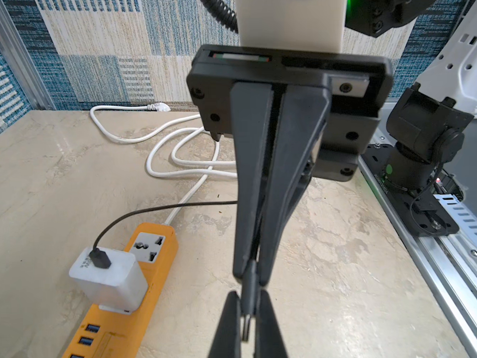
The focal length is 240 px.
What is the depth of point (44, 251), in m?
0.301
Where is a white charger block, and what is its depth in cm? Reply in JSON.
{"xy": [116, 287], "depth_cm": 19.9}
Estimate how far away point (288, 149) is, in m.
0.096
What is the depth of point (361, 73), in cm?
11.2
